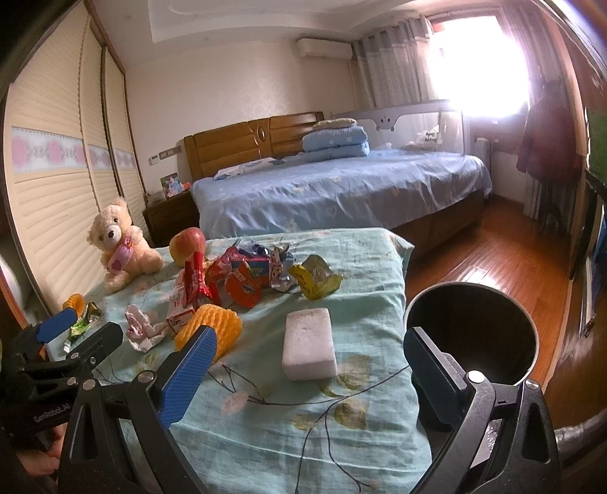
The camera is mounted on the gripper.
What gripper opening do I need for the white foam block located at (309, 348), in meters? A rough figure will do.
~0.05m
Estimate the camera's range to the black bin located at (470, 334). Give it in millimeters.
~307mm
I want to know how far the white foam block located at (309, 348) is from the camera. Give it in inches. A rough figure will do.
~8in
